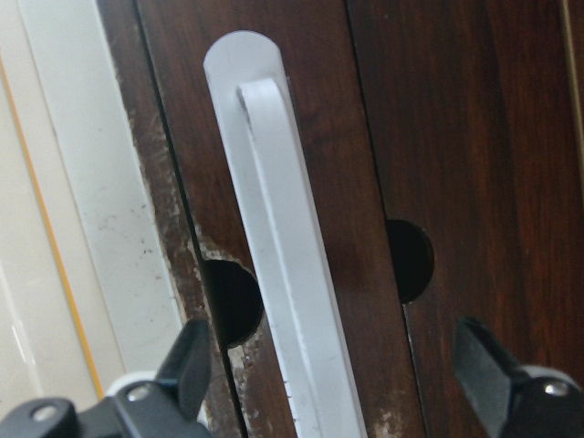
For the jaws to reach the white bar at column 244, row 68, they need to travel 3.3 centimeters left, 9.2 centimeters up and 2.1 centimeters forward.
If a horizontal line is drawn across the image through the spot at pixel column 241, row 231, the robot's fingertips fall below it.
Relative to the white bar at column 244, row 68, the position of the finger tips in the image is lower.
